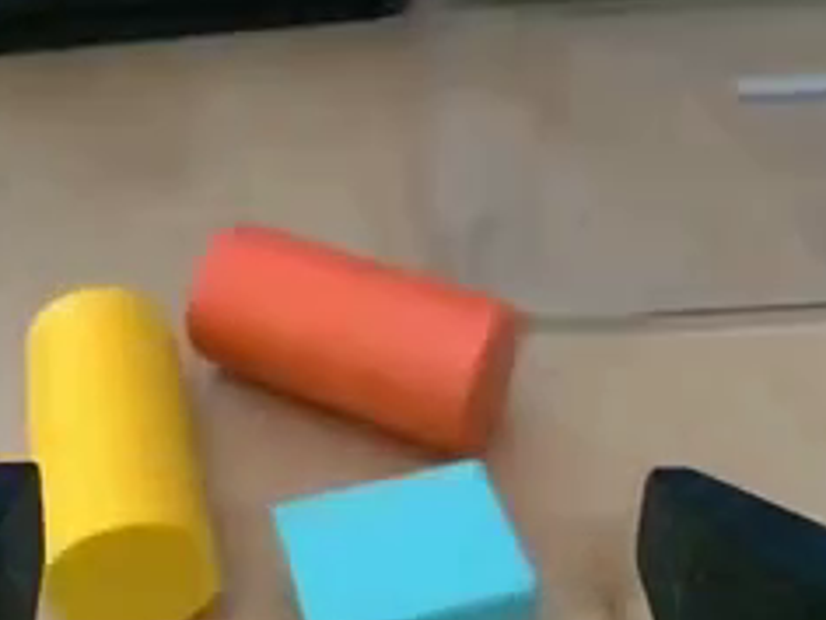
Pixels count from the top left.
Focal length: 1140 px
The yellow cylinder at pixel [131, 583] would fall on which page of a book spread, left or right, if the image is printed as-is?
left
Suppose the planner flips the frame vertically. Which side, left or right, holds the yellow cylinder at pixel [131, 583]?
left
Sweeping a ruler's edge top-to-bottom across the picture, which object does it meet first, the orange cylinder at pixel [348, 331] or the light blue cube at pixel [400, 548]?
the orange cylinder
